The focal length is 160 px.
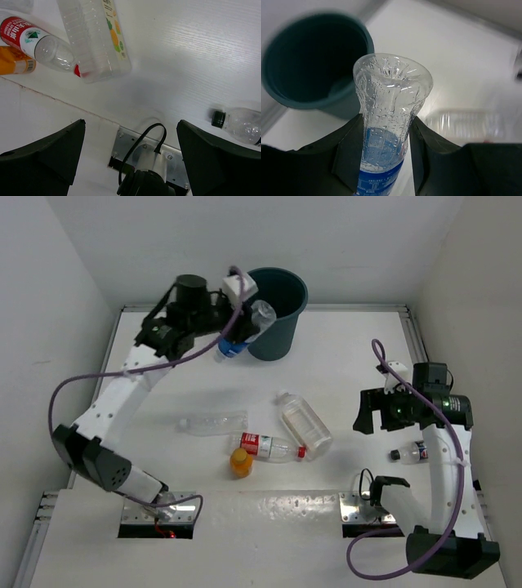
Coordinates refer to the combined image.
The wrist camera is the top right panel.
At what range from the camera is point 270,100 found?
21.59 inches

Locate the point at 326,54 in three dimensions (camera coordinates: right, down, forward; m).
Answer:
(-0.182, -0.120, 0.437)

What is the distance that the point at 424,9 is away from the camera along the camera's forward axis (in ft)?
2.300

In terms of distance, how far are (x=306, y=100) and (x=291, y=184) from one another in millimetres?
380

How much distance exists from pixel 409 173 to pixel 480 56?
483mm

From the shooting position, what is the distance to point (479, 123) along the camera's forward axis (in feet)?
1.632

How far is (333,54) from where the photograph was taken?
0.446 meters

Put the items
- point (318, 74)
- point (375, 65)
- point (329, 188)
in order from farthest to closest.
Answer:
1. point (318, 74)
2. point (375, 65)
3. point (329, 188)

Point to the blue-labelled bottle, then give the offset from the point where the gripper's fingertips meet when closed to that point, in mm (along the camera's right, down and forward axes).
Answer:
(391, 94), offset (6, -22, -32)

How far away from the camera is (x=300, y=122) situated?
1.757ft

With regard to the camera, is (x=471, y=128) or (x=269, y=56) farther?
(x=471, y=128)

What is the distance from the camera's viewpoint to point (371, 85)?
0.116m

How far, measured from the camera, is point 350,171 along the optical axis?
96 mm

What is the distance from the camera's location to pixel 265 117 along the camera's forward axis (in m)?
0.560

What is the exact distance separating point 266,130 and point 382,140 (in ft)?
1.913

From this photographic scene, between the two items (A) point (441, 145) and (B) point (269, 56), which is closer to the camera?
(A) point (441, 145)

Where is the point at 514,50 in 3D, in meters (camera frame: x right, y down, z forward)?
(0.457, -0.181, 0.595)

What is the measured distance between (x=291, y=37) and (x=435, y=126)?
451 mm
